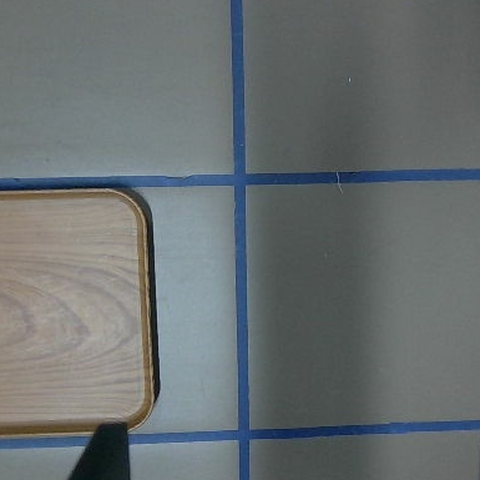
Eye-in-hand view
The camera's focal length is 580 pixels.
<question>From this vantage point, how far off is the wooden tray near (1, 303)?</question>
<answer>The camera is 0.513 m from the wooden tray.</answer>
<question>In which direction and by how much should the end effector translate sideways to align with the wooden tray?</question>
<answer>0.239 m left, approximately.</answer>
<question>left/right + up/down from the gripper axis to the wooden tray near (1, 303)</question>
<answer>Go 0.239 m left and 0.047 m down.</answer>
